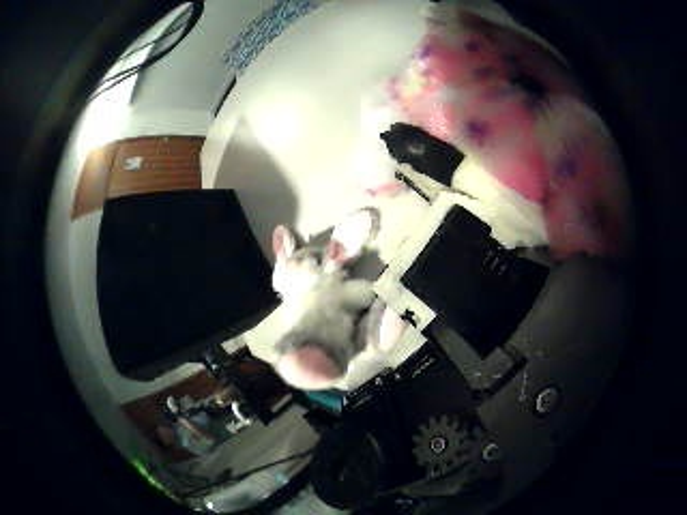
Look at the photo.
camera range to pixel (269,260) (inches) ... 10.7
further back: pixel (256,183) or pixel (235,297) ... pixel (256,183)
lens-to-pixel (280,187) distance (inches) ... 8.8
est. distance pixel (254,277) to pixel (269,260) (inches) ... 1.7
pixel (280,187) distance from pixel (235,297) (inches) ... 6.8
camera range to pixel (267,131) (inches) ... 8.6
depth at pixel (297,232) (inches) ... 8.7
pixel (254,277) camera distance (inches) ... 9.4
